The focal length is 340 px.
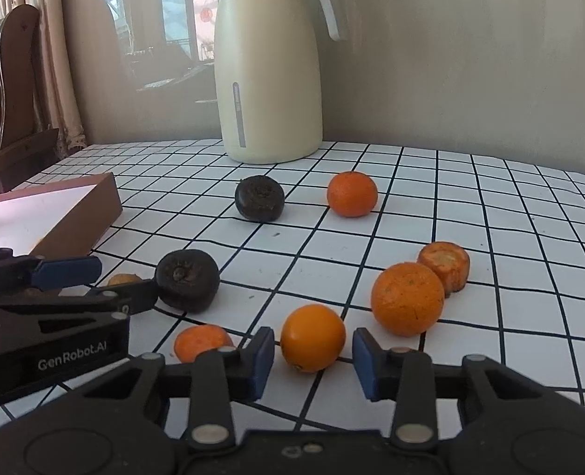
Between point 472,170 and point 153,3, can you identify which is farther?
point 153,3

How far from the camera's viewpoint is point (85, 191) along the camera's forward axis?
0.332 meters

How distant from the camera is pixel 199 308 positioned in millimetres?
205

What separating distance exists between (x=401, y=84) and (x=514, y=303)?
0.351 m

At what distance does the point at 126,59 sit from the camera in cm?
57.3

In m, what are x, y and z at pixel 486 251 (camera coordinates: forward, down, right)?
(0.233, 0.009, 0.146)

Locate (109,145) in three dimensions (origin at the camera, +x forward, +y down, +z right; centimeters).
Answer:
(64.1, -19.6, -38.5)

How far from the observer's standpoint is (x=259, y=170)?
0.406 meters

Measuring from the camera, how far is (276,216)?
295 mm

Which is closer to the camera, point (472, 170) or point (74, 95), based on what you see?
point (472, 170)

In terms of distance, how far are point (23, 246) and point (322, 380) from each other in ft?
1.147

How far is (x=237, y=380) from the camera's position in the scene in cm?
9.1

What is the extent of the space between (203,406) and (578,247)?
308 millimetres

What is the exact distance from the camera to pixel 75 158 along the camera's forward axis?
0.599 meters

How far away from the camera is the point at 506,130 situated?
39.5cm

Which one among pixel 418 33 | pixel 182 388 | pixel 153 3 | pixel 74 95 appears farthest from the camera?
pixel 74 95

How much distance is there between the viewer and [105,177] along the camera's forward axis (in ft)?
1.014

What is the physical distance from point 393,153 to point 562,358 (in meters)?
0.333

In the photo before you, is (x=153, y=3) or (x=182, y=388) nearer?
(x=182, y=388)

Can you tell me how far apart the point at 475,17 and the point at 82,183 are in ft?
1.690

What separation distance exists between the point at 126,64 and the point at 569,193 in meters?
0.765

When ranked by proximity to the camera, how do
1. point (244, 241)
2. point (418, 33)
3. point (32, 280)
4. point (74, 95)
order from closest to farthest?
point (32, 280)
point (244, 241)
point (418, 33)
point (74, 95)

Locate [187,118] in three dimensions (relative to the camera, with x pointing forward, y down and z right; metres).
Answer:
(0.588, -0.217, -0.192)
